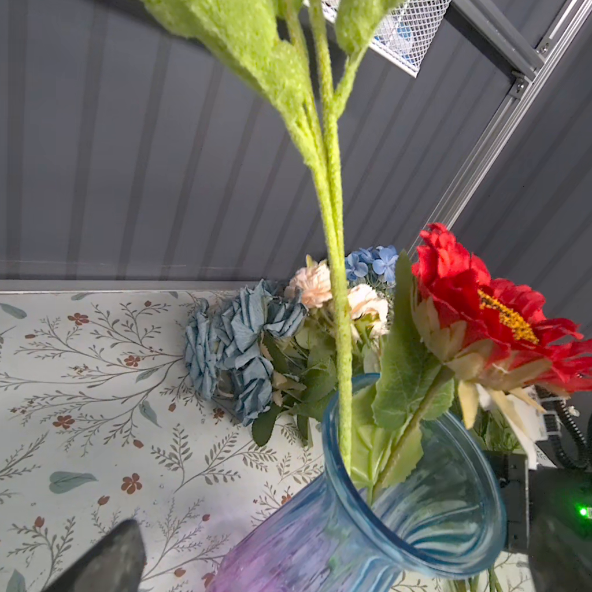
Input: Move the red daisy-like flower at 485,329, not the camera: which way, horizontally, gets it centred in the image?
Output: Left
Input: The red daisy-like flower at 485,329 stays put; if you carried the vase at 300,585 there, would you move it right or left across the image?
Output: Right
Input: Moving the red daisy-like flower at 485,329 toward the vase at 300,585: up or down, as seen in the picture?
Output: Down
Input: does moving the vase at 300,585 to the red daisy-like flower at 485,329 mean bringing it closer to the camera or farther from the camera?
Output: Closer
